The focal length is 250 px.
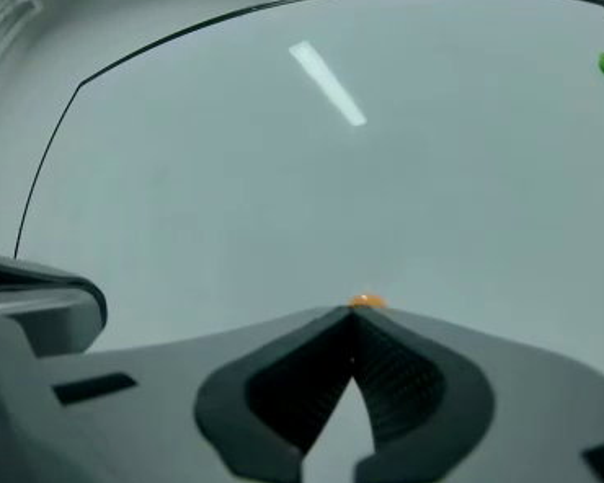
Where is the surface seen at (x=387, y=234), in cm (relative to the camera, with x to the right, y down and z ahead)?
(6.1, -0.4, 17.1)

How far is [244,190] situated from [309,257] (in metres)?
0.087

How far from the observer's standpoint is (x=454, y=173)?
156 millimetres

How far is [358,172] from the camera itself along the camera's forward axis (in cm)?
18.5

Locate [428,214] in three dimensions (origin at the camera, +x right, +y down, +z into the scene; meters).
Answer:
(0.090, -0.016, 0.161)

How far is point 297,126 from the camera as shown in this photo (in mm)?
212

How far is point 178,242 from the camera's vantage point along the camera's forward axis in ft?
0.791

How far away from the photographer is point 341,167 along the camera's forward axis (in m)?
0.190

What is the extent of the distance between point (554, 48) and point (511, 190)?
0.191 meters

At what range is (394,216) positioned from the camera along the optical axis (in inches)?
6.71

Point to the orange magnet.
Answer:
[364, 299]

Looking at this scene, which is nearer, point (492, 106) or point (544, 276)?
point (544, 276)

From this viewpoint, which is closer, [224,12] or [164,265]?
[164,265]

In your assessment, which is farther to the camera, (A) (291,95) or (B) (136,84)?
(B) (136,84)

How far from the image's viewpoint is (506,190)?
0.139 meters

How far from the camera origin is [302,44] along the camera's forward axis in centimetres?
22.8

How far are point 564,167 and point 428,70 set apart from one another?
150 millimetres

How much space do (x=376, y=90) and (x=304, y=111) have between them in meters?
0.072
